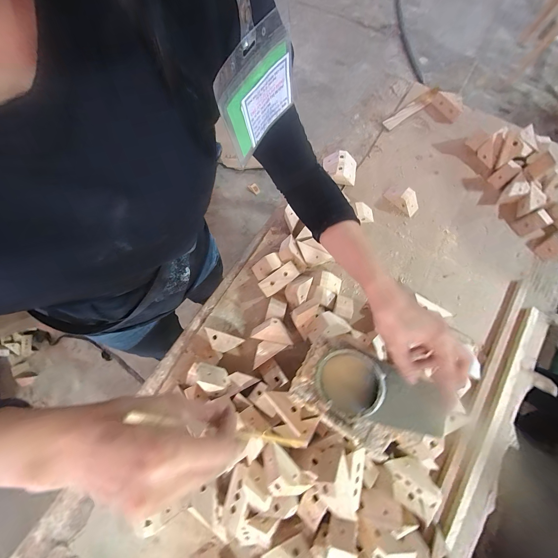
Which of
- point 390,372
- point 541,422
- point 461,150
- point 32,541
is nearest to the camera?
point 390,372

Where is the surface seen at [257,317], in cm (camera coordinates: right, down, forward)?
(-4.6, 8.2, 53.4)

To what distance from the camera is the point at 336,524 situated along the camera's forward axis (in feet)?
1.21

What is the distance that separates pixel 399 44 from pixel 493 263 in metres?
2.44

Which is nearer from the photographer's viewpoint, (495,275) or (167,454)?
(167,454)

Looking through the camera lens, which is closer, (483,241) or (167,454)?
(167,454)

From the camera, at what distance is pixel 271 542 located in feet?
1.29

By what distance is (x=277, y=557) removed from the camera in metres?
0.37

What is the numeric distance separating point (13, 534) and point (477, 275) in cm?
214.5

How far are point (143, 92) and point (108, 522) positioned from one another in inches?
25.75

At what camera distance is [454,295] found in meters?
0.54

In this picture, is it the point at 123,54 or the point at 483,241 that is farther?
the point at 483,241

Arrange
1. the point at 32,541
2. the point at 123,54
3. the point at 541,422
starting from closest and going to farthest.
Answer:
the point at 123,54
the point at 32,541
the point at 541,422

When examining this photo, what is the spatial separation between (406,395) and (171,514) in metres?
0.45

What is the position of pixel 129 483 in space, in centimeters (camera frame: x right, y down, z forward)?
(-9.5, 13.0, 15.9)

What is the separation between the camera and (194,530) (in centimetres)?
43.5

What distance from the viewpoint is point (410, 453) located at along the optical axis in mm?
434

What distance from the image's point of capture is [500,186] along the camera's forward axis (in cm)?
62.8

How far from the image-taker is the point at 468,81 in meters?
1.96

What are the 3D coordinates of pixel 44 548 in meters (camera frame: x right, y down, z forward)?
(-0.418, 0.480, 0.445)

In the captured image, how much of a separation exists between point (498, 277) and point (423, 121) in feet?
1.50

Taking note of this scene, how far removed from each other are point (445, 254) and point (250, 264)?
1.491 feet

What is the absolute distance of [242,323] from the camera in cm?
53.3
